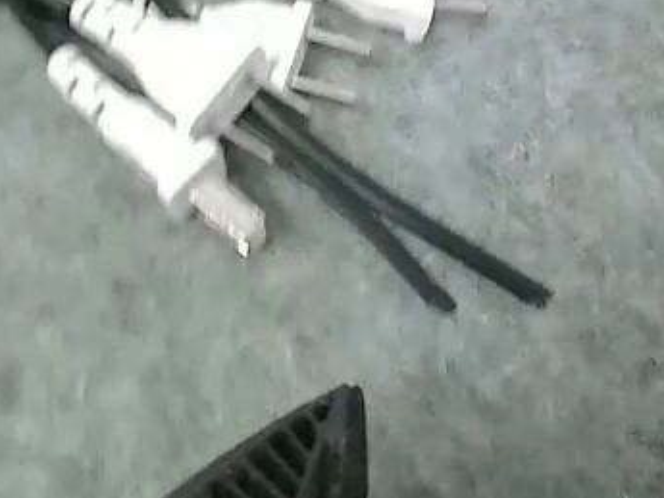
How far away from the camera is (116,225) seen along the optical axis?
0.610ft

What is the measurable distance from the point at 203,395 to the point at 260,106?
0.204 ft

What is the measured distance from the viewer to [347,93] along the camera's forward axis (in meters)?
0.201

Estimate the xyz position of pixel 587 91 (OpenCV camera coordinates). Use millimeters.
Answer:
(64, -39, 211)

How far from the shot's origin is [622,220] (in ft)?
0.659

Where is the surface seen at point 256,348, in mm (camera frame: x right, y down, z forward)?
(-15, 21, 181)

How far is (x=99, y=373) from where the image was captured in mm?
176

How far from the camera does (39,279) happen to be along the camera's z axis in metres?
0.180

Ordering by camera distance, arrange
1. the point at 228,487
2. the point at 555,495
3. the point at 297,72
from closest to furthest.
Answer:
the point at 228,487 < the point at 555,495 < the point at 297,72

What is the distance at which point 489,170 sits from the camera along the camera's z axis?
0.201 m

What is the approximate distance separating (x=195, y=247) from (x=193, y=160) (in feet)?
0.063

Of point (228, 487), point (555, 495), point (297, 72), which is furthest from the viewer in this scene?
point (297, 72)

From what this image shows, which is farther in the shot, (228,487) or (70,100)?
(70,100)

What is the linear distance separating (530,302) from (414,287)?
27 millimetres

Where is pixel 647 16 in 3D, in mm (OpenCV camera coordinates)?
(82, -61, 221)

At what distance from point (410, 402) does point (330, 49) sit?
0.085 m

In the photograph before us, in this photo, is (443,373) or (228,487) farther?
(443,373)

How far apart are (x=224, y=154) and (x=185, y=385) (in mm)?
51

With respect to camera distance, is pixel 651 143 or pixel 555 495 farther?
pixel 651 143

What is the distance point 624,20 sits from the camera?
22.0 cm

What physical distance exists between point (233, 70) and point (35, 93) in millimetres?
44

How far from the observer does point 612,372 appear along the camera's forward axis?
0.188 meters

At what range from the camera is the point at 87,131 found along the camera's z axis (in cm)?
19.2
